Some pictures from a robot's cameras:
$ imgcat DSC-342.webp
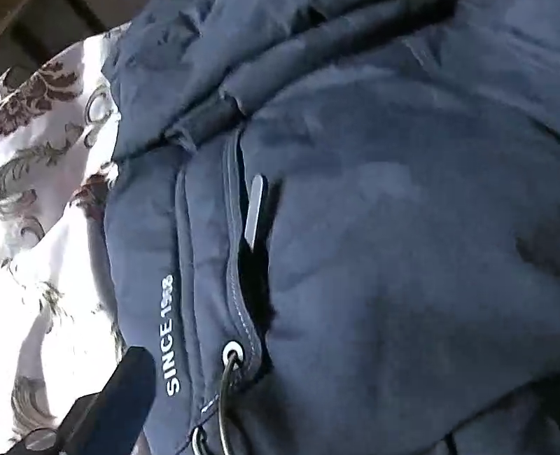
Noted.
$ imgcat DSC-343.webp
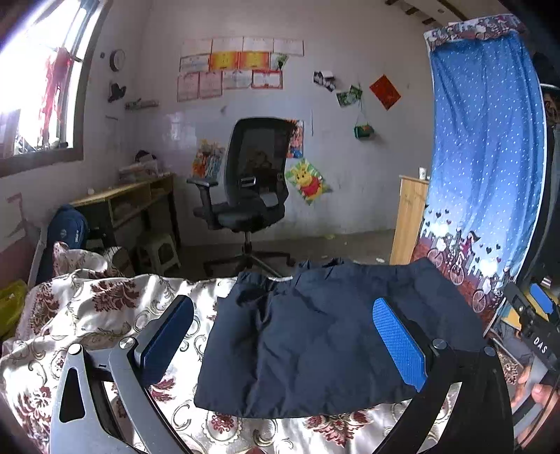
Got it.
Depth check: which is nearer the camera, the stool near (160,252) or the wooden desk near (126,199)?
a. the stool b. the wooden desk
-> b
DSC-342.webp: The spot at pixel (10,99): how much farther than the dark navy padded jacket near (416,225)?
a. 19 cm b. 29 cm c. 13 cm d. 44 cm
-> b
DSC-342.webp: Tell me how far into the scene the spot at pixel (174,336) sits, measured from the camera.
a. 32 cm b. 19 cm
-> b
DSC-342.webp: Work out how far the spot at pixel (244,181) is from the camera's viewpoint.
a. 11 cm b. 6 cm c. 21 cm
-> c
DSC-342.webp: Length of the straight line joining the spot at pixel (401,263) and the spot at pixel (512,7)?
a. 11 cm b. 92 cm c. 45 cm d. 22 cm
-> d
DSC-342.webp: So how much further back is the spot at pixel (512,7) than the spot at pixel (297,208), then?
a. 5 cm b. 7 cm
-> a
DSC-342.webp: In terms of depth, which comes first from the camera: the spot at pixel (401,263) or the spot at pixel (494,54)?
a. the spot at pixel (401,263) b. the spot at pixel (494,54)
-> a
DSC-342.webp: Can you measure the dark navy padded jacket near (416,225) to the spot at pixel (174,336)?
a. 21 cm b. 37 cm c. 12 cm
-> c
